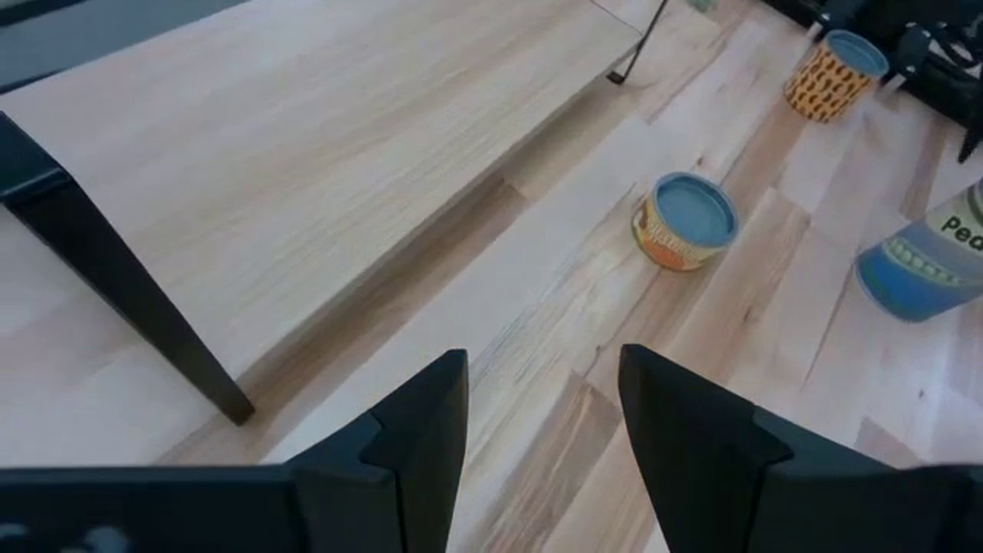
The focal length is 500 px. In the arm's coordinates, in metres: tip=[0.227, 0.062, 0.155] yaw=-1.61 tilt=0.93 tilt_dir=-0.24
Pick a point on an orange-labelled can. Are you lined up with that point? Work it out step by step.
Orange-labelled can: pixel (685, 220)
Going straight down, the gripper lands at: (431, 491)
Error right in the image ≈ 0.158 m
Error up in the image ≈ 0.176 m
Image right, in the arm's axes = (cos(yaw), sin(yaw)) = (cos(-1.61), sin(-1.61)) = (-0.039, -0.999)
Image up, in the arm's axes = (-sin(yaw), cos(yaw)) = (0.999, -0.039)
Move = error right · image right + error up · image up = 0.158 · (-0.039, -0.999) + 0.176 · (0.999, -0.039) = (0.170, -0.165) m
Target = tip + move = (0.227, 0.062) + (0.170, -0.165) = (0.397, -0.103) m
Length of the move = √(0.170² + (-0.165)²) = 0.237 m
Lined up (within 0.02 m)? 0.237 ≥ 0.02, so no
